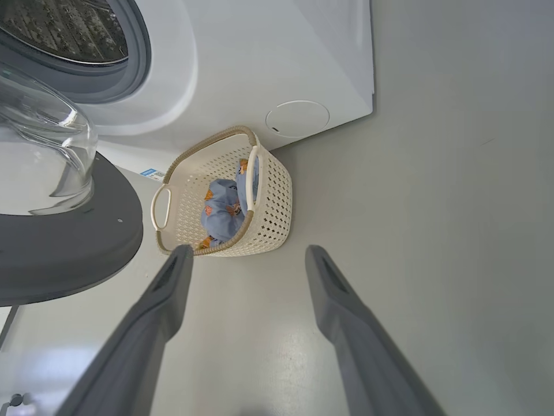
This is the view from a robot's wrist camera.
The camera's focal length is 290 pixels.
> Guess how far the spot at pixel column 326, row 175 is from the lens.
52.8 cm.
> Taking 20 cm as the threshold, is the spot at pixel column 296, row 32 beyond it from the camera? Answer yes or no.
Yes.
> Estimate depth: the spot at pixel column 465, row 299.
36.1 cm.
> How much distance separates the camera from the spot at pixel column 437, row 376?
35.3 cm.
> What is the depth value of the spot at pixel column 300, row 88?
41.9 cm.
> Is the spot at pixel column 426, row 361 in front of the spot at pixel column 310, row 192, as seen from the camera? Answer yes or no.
Yes.
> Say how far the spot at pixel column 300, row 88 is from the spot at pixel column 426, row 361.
38.9 cm.
